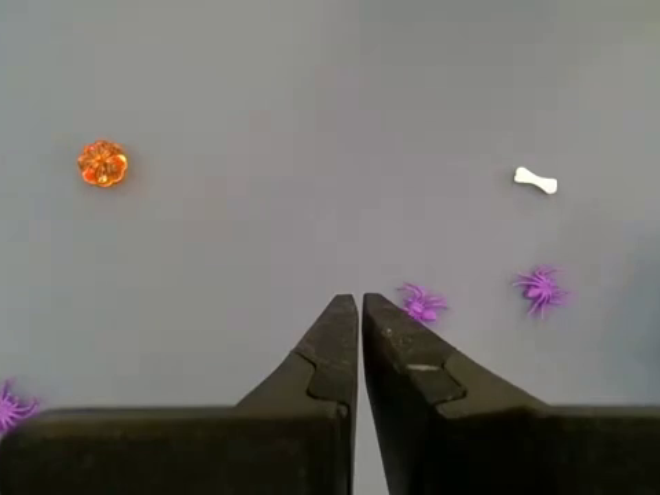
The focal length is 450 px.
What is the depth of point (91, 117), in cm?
24.0
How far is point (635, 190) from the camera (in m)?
0.270
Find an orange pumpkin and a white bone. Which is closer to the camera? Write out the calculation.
Orange pumpkin: pixel (102, 164), depth ≈ 22.9 cm
White bone: pixel (536, 179), depth ≈ 25.8 cm
Depths: 22.9 < 25.8
Answer: orange pumpkin
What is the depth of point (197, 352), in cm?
21.9
